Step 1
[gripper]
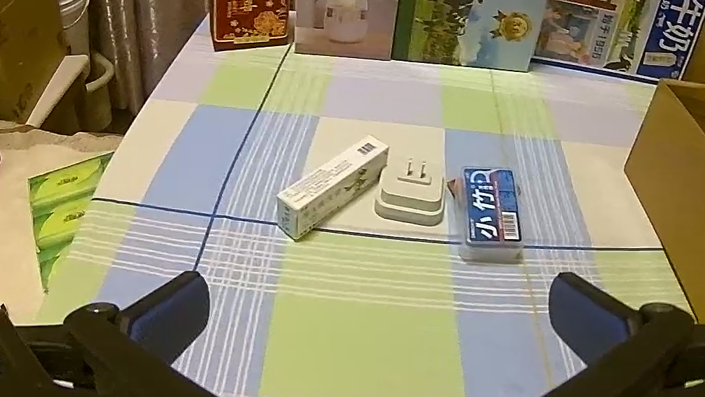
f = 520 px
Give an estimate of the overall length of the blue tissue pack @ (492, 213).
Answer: ~8.5 cm
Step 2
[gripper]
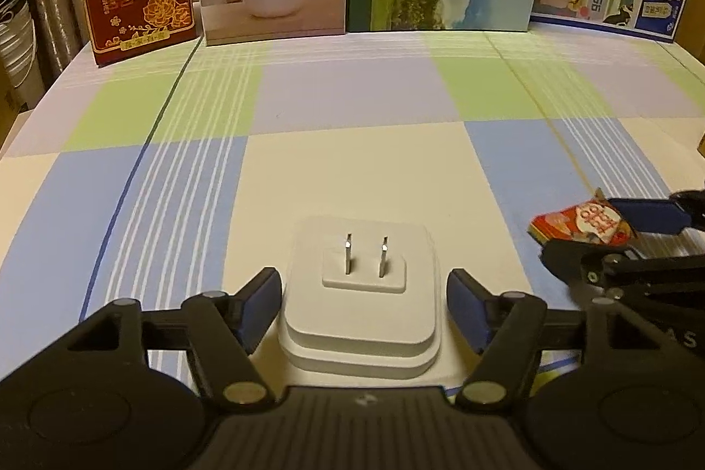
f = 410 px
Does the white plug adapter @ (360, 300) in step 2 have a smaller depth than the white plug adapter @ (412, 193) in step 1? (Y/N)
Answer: Y
